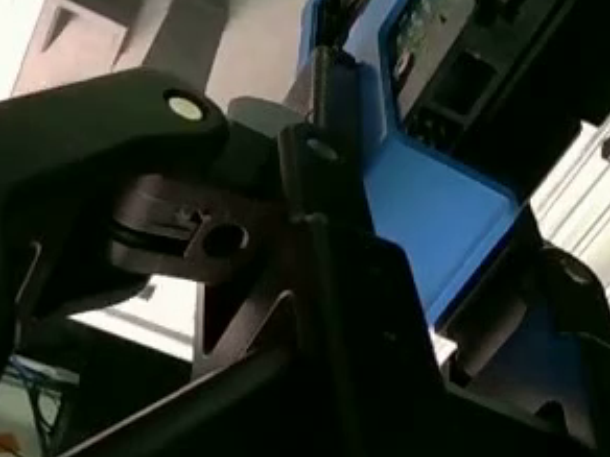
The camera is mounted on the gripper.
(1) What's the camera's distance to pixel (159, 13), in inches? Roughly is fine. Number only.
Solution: 17
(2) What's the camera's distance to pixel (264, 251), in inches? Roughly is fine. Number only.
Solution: 5
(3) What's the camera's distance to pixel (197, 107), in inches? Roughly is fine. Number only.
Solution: 4
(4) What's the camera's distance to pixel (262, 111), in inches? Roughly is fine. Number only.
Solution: 5
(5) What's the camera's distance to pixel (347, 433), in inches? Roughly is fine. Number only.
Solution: 3
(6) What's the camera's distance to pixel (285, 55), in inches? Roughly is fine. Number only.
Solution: 18
